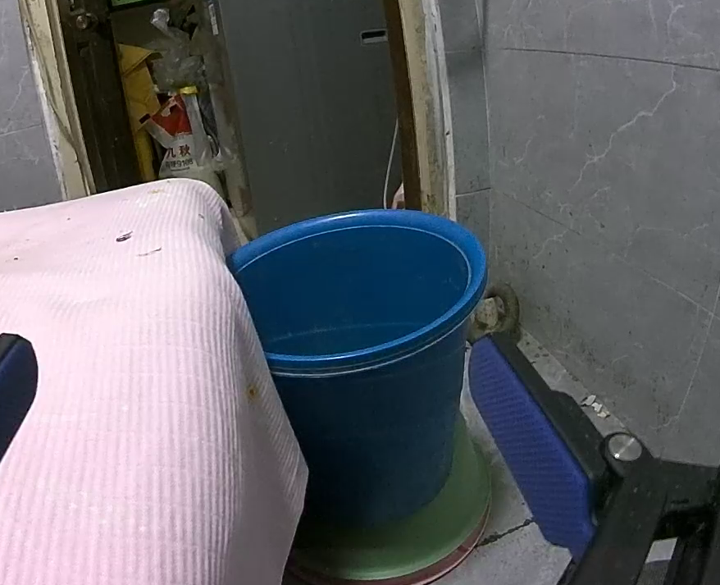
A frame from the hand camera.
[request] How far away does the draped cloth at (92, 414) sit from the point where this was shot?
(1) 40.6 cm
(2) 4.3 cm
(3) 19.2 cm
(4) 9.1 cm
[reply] 3
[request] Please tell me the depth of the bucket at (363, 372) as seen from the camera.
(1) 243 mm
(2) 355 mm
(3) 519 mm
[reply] 2
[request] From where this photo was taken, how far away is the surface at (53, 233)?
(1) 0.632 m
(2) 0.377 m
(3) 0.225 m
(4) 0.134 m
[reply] 2
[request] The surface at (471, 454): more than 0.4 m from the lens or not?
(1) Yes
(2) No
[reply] 1
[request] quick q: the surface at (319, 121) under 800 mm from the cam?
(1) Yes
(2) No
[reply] 2
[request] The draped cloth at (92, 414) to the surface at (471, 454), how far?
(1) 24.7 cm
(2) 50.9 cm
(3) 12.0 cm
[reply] 2
